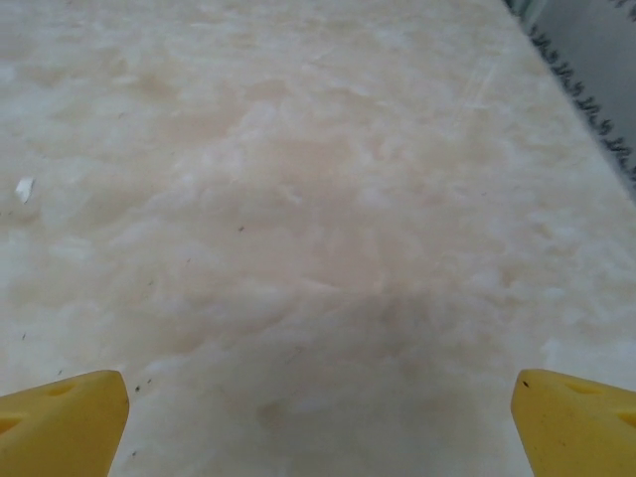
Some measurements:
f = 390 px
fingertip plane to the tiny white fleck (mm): 145
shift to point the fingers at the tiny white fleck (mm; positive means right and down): -168, -4
